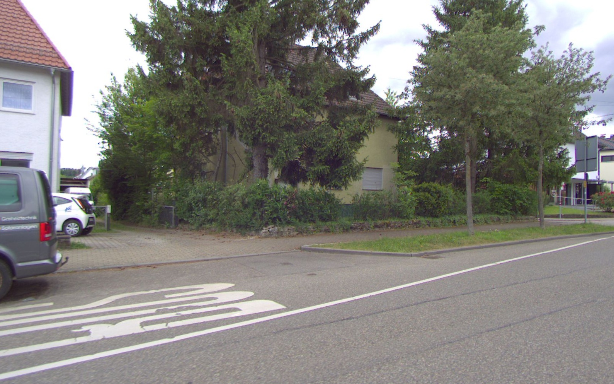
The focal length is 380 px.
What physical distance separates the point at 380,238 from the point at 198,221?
8065 mm

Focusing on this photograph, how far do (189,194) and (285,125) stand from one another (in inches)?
202

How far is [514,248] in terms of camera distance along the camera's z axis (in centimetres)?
1039

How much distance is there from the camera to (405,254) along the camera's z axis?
32.1 feet

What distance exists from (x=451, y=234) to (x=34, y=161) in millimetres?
16031

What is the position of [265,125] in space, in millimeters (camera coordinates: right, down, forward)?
(-1335, -2059, 12149)

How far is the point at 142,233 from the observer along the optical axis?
45.4 feet

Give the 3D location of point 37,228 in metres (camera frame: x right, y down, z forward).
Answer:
(-4.16, 0.54, 5.67)

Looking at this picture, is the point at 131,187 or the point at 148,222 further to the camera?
the point at 131,187

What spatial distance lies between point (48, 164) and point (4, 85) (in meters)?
3.36

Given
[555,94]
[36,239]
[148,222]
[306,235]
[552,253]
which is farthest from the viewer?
[148,222]

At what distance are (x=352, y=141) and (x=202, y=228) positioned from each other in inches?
264

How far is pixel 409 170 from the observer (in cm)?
1961

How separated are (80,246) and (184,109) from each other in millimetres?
5612

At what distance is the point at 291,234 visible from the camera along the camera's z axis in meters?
12.5

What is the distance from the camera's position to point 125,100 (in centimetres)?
2129

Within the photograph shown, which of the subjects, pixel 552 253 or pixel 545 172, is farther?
pixel 545 172

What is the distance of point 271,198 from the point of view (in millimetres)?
12591

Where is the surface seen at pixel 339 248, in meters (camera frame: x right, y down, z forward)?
(0.85, 1.45, 10.28)

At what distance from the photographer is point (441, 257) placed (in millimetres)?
9315

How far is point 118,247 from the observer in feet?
31.1

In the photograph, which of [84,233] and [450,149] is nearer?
[84,233]

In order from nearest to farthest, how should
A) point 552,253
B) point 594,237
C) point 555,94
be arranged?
point 552,253, point 594,237, point 555,94
